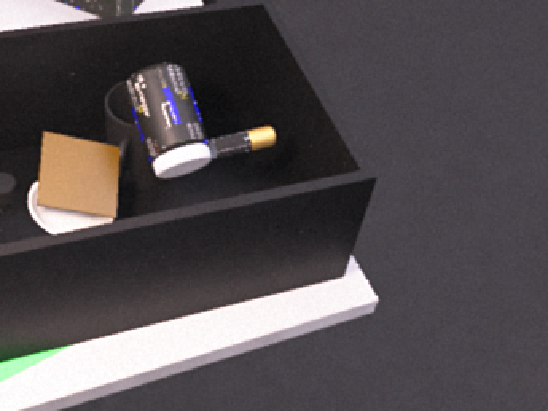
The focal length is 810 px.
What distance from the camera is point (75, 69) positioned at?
924mm

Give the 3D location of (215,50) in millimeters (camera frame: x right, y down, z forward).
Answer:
(-71, -188, 981)

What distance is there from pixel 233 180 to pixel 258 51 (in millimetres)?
162

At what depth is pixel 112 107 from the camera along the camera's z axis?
0.939 meters

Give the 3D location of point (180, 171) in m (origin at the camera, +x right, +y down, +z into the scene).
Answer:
(-0.100, -0.037, 0.864)

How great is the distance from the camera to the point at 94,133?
100.9 cm

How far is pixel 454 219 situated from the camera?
1961 millimetres

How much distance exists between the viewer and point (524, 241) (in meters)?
1.943

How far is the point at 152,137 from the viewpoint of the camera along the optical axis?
32.84 inches

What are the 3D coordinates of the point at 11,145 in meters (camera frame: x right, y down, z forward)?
(-0.318, -0.073, 0.975)

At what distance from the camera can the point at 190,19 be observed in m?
0.932

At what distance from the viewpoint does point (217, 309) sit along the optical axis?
871 millimetres

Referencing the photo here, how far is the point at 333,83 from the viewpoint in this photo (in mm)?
2234
